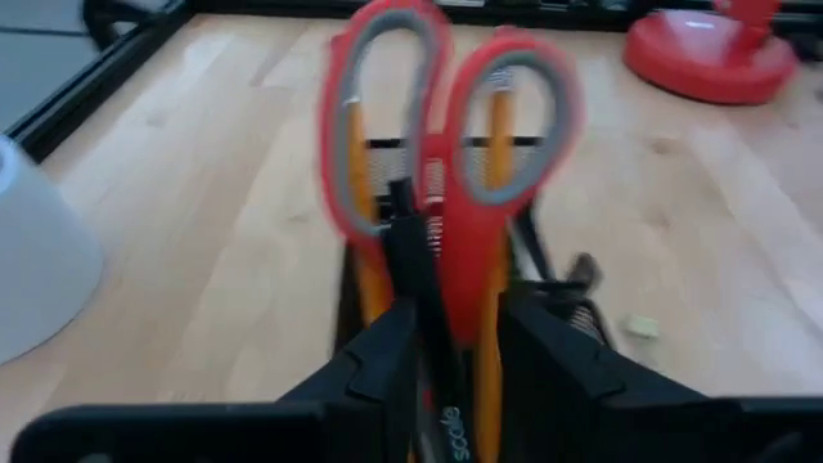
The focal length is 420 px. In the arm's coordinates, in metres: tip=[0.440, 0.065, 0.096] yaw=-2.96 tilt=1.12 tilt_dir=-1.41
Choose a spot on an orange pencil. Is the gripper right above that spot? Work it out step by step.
Orange pencil: pixel (367, 257)
Spot straight below the gripper: (453, 308)
Error right in the image ≈ -0.022 m
Error up in the image ≈ 0.006 m
Image right, in the arm's axes = (cos(yaw), sin(yaw)) = (cos(-2.96), sin(-2.96)) = (-0.984, -0.181)
Image up, in the arm's axes = (-sin(yaw), cos(yaw)) = (0.181, -0.984)
Move = error right · image right + error up · image up = -0.022 · (-0.984, -0.181) + 0.006 · (0.181, -0.984) = (0.023, -0.002) m
New position = tip + move = (0.440, 0.065) + (0.023, -0.002) = (0.463, 0.063) m
Length of the move = √(0.023² + (-0.002)²) = 0.023 m
Lined up (within 0.02 m)? 0.023 ≥ 0.02, so no
